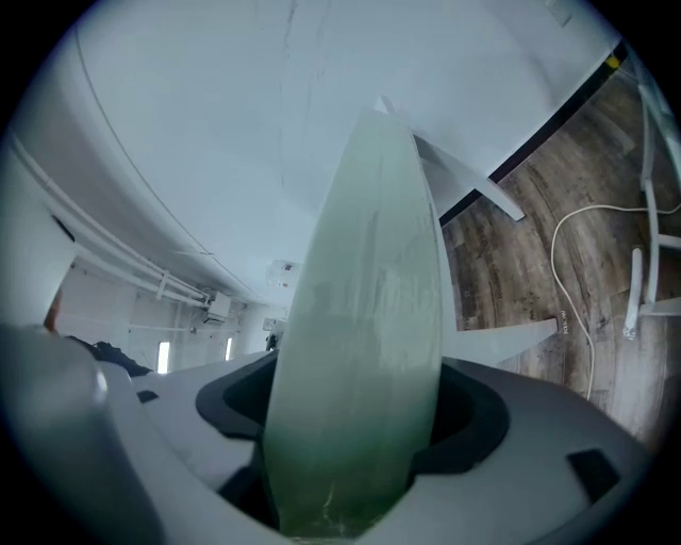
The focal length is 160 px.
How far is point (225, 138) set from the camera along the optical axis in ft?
1.626

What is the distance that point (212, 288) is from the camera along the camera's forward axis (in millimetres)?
3023

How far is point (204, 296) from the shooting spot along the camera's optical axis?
2.416 meters

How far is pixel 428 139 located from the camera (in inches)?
12.08

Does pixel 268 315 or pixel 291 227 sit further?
pixel 268 315

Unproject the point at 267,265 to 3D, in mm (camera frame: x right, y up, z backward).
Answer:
(-892, 66, -1849)

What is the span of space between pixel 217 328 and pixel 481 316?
14.967 ft

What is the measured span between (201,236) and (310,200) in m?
1.238

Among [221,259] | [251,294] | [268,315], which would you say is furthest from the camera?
[268,315]

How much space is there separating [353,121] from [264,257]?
1.515 meters

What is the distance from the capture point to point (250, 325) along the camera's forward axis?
4354 millimetres

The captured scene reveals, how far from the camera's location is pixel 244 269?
78.71 inches

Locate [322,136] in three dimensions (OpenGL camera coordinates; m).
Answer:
(-0.073, 0.543, -0.536)

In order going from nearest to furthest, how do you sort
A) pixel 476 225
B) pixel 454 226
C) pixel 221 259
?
pixel 476 225 < pixel 454 226 < pixel 221 259

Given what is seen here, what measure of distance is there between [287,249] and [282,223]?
0.413m

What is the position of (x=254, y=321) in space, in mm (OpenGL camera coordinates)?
(-2633, -1559, -4442)

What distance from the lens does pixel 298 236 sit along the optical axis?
1.264 m

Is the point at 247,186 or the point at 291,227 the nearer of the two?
the point at 247,186

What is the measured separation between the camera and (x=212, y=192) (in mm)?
782

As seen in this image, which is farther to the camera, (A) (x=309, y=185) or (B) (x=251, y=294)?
(B) (x=251, y=294)

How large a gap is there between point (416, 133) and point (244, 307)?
5.477 metres

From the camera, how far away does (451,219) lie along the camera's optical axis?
912 millimetres

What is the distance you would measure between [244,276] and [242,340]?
300.6 centimetres
